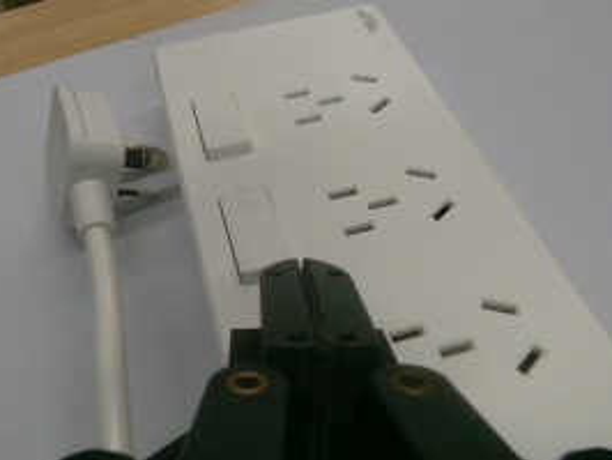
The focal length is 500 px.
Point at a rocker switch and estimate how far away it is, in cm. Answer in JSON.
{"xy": [256, 235], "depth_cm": 13.1}
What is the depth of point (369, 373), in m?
0.076
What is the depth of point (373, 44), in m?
0.173
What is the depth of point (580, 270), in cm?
15.0
